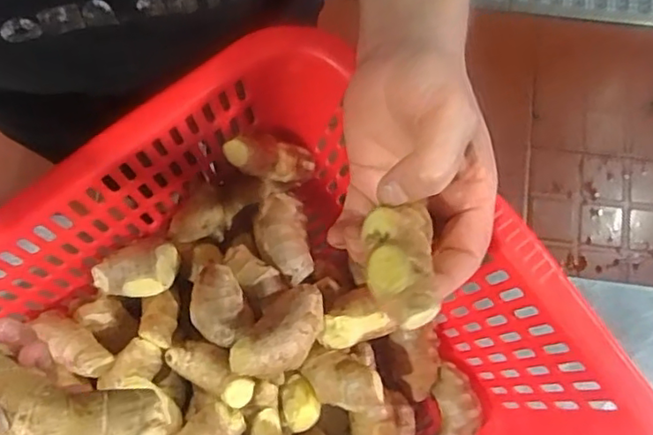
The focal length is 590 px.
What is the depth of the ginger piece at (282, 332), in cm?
36.2
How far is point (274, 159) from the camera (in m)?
0.387
